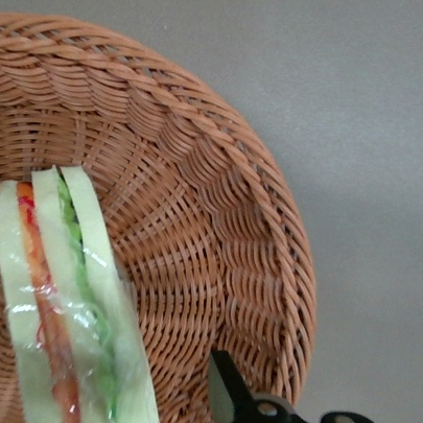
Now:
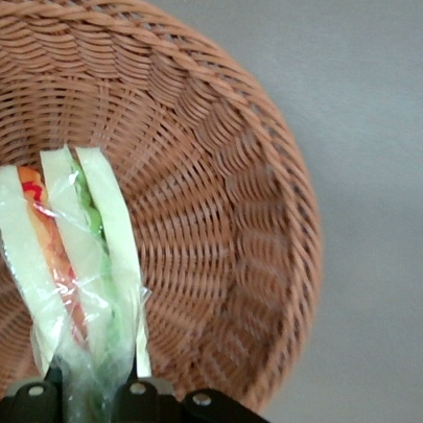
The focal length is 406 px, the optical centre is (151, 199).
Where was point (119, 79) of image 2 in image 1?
[96, 112]
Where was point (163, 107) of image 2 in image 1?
[144, 140]
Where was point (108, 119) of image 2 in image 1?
[85, 154]
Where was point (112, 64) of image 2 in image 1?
[87, 97]
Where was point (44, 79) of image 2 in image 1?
[16, 113]
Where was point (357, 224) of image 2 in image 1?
[351, 256]
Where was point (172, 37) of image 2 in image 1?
[151, 70]
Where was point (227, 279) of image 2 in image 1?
[216, 319]
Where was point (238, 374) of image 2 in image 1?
hidden
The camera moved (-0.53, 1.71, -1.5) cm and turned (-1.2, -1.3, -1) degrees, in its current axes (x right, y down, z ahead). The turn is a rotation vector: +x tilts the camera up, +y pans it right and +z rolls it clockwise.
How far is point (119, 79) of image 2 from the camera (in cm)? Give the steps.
In image 1: (96, 112)
Lens distortion: small
Corrected for the turn = (96, 112) rotated by (1.2, 1.3, 1) degrees = (107, 102)
Parallax in y = 102 - 79 = 23 px
Pixels from centre = 102 - 199 = -97 px
Depth = (focal length × move down - pixels from centre × move ahead) / parallax = (406 × 1.71 - (-97) × (-1.5)) / 23 = (694.26 - 145.5) / 23 = 548.76 / 23 = 23.9 cm
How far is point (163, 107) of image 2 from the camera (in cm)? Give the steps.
In image 1: (144, 140)
Lens distortion: small
Corrected for the turn = (144, 140) rotated by (1.2, 1.3, 1) degrees = (154, 131)
Parallax in y = 131 - 107 = 24 px
Pixels from centre = 131 - 199 = -68 px
Depth = (focal length × move down - pixels from centre × move ahead) / parallax = (406 × 1.71 - (-68) × (-1.5)) / 24 = (694.26 - 102) / 24 = 592.26 / 24 = 24.7 cm
